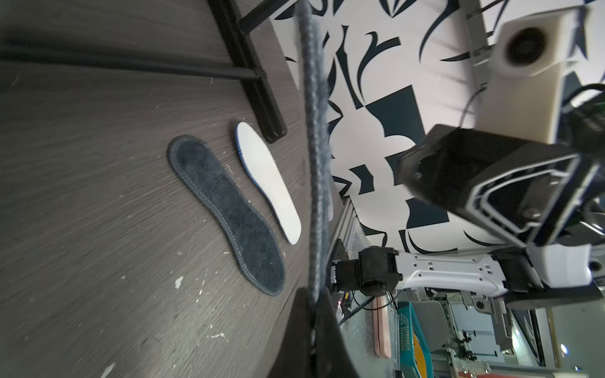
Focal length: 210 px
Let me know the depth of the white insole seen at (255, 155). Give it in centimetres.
36.7 centimetres
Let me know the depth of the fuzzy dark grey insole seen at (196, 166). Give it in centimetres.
26.6 centimetres
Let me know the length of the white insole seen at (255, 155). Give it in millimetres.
230 millimetres
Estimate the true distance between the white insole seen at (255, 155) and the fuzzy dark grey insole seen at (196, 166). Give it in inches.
4.5 inches
